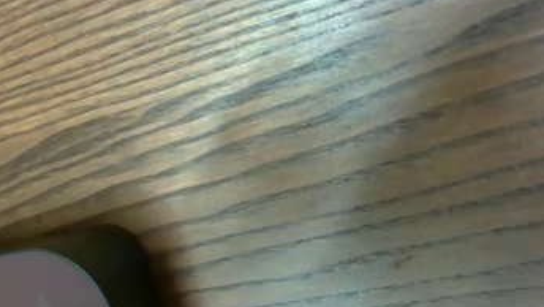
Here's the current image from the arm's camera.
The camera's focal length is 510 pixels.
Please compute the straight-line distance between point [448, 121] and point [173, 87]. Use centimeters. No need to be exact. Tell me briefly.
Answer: Straight line: 9 centimetres.
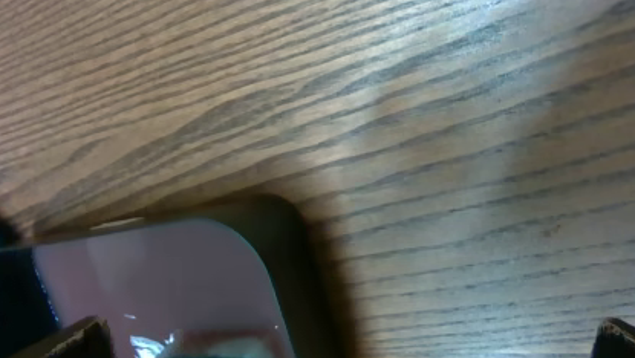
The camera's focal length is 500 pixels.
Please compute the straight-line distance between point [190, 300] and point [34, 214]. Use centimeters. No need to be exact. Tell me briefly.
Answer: Straight line: 11 centimetres.
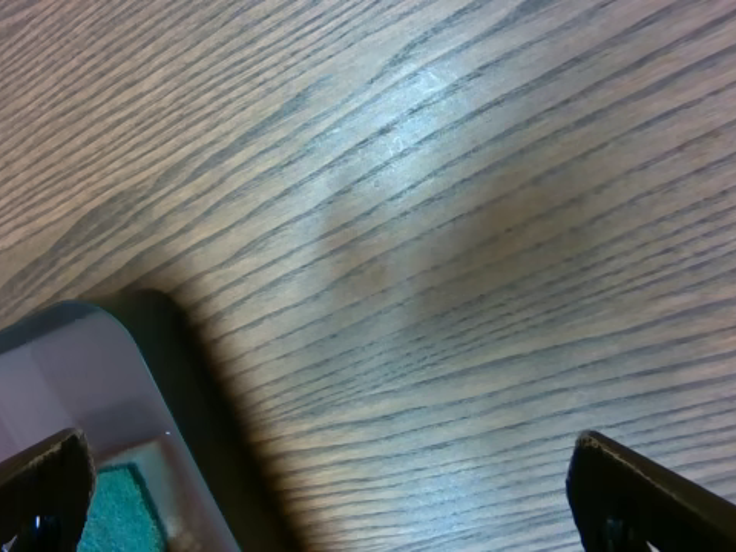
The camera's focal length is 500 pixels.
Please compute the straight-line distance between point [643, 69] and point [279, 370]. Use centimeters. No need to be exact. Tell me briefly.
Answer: Straight line: 17 centimetres.
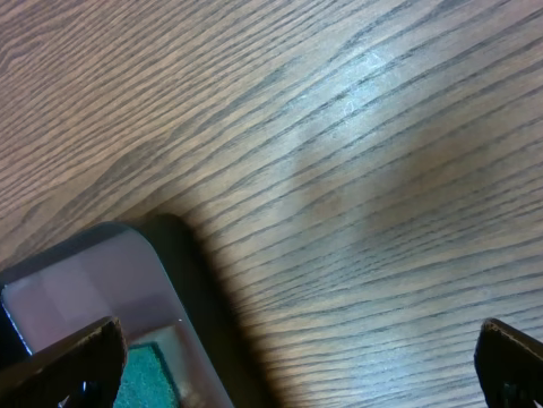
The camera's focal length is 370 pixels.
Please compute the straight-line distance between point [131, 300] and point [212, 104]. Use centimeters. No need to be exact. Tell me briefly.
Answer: Straight line: 14 centimetres.
